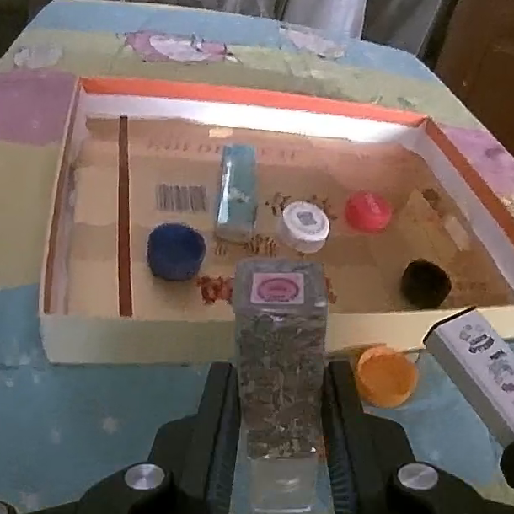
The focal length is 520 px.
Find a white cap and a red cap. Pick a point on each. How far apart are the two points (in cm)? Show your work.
White cap: pixel (305, 227), depth ≈ 29.9 cm
Red cap: pixel (366, 211), depth ≈ 32.8 cm
Gap in the image plane ≈ 4.2 cm
Depth gap = 32.8 - 29.9 = 2.9 cm
Straight-line distance = sqrt(gap in the image plane^2 + depth gap^2) = sqrt(4.2^2 + 2.9^2) = 5.1 cm
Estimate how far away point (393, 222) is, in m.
0.349
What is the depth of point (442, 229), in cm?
35.8
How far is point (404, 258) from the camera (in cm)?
32.4
